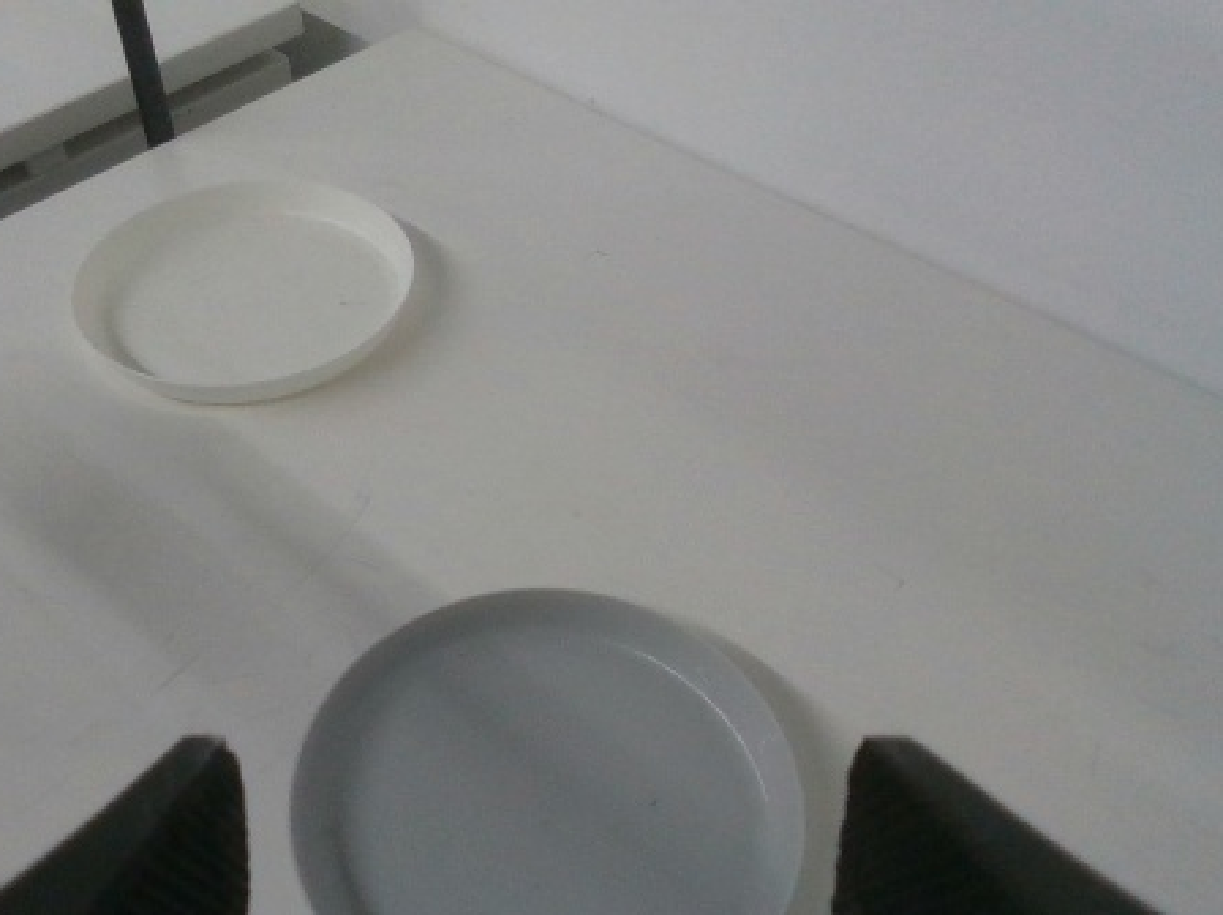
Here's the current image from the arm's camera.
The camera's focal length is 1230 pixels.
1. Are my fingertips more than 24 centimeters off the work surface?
yes
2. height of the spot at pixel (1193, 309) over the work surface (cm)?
2.6
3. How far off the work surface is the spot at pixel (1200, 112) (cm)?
11.8
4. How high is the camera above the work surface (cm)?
41.4
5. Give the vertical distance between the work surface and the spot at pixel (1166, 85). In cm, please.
12.5
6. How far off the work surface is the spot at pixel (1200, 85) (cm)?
12.9
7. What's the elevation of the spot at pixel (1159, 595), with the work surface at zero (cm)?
0.0
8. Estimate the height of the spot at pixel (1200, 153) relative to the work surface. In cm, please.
10.1
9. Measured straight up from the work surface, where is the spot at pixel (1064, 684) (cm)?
0.0
